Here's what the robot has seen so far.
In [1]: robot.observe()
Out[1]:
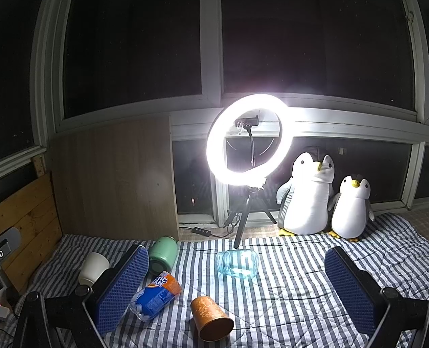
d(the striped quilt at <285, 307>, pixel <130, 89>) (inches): 31
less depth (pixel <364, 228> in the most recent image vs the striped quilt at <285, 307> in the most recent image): striped quilt at <285, 307> in the most recent image
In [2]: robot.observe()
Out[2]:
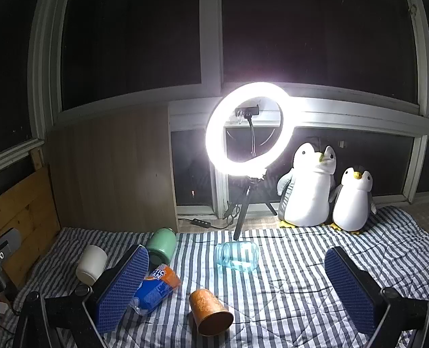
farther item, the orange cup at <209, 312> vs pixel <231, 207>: pixel <231, 207>
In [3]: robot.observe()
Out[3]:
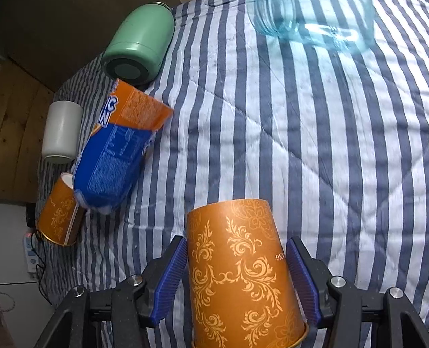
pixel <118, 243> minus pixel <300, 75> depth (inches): 3
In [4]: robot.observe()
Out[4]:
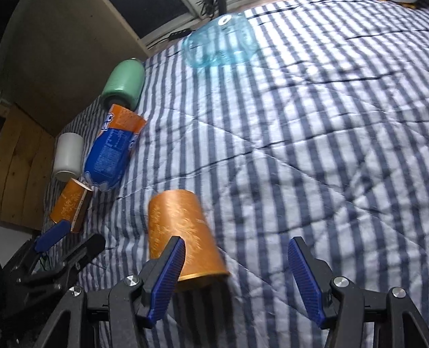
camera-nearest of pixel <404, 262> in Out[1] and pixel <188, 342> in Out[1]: pixel <188, 342> in Out[1]
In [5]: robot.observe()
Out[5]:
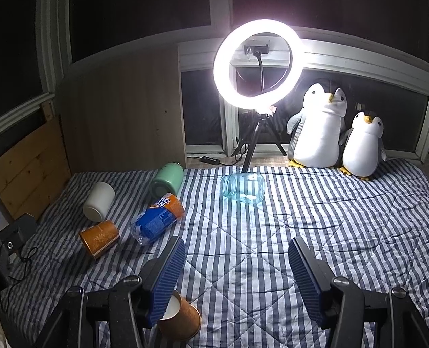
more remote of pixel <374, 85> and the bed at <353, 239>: pixel <374, 85>
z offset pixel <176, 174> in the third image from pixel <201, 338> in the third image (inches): 4
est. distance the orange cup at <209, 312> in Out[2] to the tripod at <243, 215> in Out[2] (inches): 14
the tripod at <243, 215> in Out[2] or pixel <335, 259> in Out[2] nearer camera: pixel <335, 259> in Out[2]
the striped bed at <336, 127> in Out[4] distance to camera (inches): 7
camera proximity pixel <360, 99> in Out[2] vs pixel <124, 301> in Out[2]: pixel <124, 301> in Out[2]
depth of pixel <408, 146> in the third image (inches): 4
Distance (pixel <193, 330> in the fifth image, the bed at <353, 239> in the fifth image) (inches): 15
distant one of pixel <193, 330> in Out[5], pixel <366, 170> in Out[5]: pixel <366, 170> in Out[5]
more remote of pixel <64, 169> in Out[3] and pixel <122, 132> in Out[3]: pixel <64, 169> in Out[3]
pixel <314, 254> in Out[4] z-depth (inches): 6
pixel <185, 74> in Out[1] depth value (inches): 24
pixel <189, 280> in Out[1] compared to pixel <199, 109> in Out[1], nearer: pixel <189, 280> in Out[1]
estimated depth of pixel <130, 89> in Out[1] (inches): 25
